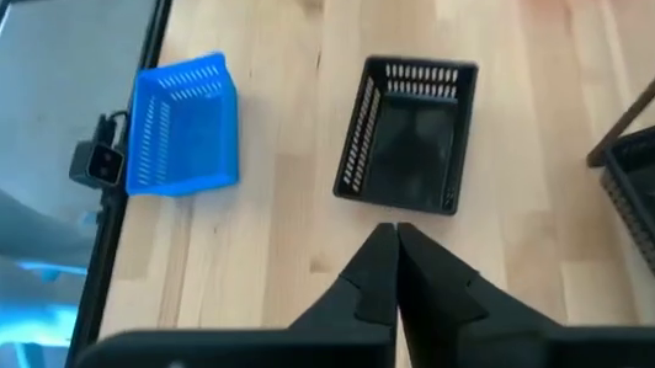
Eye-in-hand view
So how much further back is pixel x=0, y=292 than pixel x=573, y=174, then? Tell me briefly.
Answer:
By about 44.1 centimeters.
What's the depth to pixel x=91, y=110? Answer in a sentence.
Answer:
Pixel x=91, y=110 sits about 173.4 centimeters away.
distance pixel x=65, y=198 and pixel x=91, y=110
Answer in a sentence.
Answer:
They're about 39.2 centimeters apart.
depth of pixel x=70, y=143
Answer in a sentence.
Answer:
It's 170.2 centimeters away.
